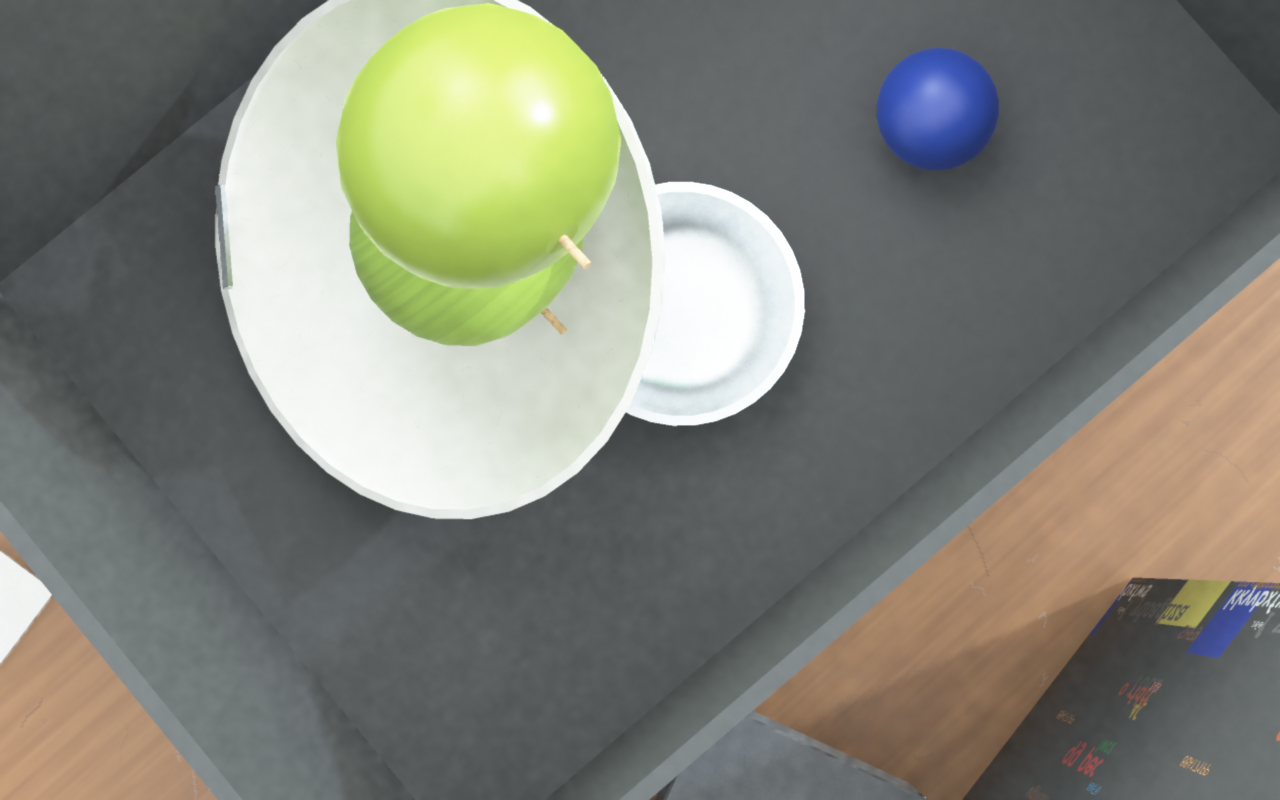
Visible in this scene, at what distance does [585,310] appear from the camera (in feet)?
1.814

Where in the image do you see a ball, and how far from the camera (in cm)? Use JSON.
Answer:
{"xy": [937, 109], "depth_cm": 55.4}

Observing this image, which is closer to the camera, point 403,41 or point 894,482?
point 403,41

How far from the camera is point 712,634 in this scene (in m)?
0.578

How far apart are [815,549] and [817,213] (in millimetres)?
114

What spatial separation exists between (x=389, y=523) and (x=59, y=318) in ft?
0.433

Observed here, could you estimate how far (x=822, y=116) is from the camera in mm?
594

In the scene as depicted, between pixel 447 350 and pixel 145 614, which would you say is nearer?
pixel 145 614

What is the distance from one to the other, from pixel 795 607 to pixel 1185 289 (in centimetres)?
14.1

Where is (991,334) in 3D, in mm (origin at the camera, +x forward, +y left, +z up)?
(587, -118, 22)

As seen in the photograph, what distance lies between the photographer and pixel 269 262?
22.67 inches

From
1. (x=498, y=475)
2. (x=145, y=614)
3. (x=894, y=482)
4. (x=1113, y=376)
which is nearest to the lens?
(x=1113, y=376)

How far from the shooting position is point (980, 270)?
589mm

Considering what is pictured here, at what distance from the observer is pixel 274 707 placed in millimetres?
500

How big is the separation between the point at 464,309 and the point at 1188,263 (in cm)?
22.4

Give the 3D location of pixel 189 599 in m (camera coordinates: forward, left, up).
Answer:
(0.506, 0.131, -0.058)

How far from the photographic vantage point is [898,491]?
58.2cm

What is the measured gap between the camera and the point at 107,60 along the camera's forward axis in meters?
0.508
